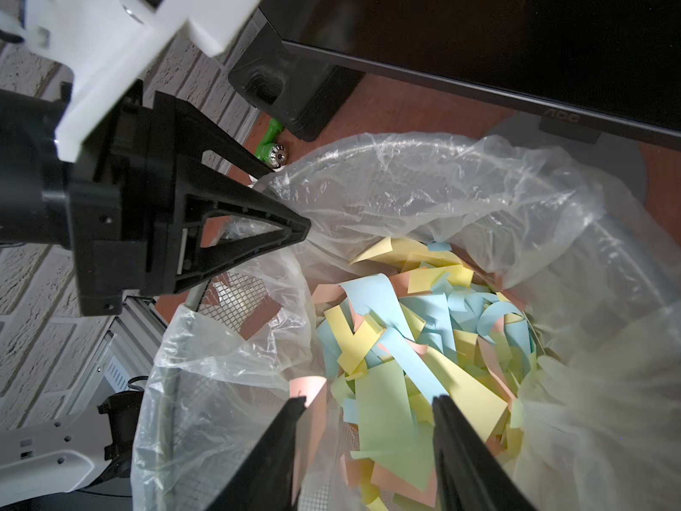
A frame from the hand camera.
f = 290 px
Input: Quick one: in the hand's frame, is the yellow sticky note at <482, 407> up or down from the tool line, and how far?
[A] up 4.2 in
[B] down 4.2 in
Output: B
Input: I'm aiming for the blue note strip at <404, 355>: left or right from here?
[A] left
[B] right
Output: B
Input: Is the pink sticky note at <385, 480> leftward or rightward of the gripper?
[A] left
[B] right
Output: B
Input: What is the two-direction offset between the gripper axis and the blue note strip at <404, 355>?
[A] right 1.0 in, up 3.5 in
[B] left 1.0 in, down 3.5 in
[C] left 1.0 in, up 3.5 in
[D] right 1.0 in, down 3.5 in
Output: D
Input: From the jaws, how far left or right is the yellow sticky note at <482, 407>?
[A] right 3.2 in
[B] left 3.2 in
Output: A
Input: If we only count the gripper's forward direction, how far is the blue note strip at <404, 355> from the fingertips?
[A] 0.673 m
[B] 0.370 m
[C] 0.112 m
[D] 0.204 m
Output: C
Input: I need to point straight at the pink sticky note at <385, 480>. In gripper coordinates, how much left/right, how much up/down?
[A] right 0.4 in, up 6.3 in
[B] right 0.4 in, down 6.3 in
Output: B
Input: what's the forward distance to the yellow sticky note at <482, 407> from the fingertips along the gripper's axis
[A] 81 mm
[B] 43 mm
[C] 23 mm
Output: A
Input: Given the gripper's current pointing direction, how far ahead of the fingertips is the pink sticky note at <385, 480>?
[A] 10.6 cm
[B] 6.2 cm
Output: B
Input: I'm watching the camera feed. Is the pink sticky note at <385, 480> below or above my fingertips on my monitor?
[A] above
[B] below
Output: B
